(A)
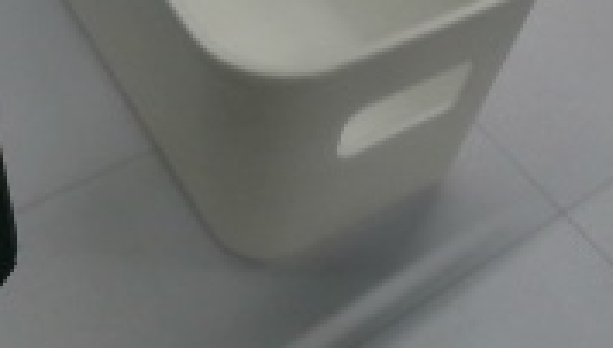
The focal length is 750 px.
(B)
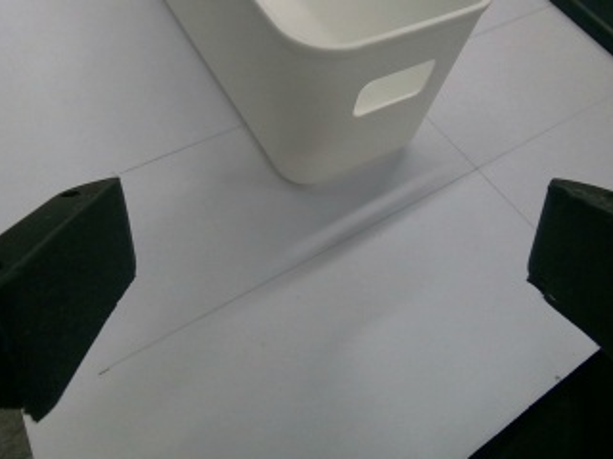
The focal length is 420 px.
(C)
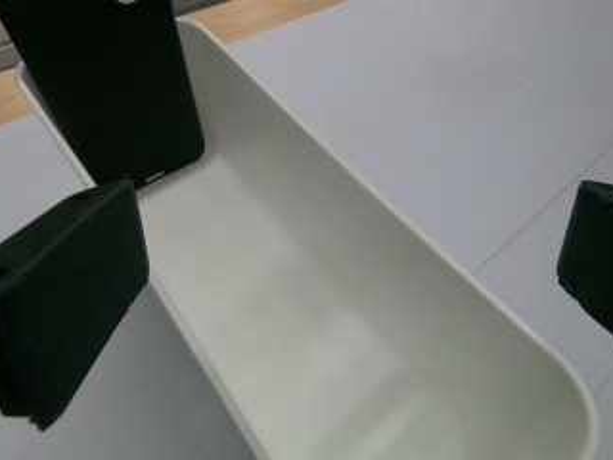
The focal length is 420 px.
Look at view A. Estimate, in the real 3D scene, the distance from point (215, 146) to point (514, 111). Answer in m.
About 0.136m.

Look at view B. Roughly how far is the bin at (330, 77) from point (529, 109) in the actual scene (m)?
About 0.183m apart.

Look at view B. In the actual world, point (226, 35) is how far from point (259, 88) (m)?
Estimated: 0.034m.

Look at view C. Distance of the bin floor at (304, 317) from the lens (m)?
0.237m, roughly.

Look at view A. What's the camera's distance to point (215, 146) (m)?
That's 0.186m.

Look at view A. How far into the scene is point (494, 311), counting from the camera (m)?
Close to 0.228m.

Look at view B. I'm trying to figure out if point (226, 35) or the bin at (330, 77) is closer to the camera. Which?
The nearer one is the bin at (330, 77).

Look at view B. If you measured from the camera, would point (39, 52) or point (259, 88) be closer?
Should be point (259, 88).

